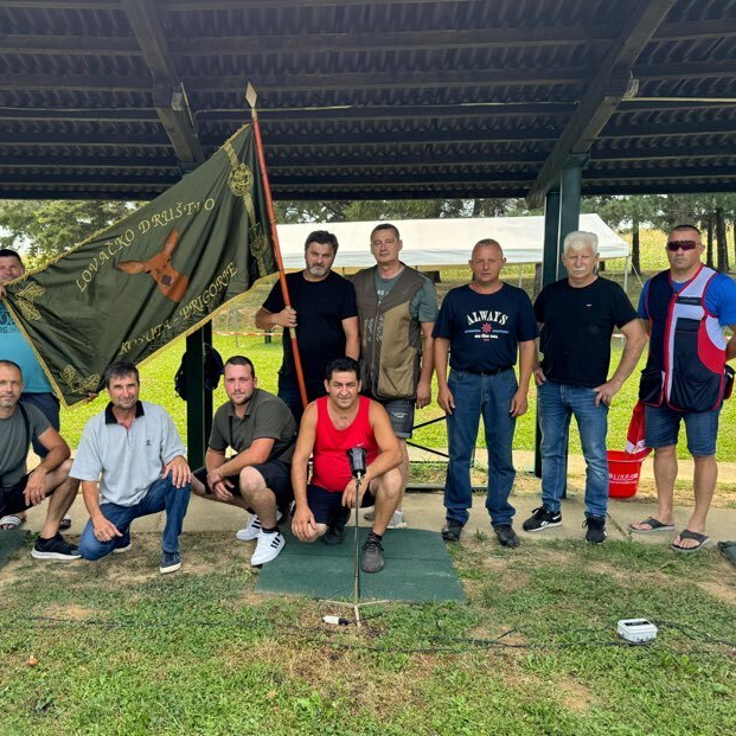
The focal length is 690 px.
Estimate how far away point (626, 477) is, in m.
5.17
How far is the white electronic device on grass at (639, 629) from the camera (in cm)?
313.4
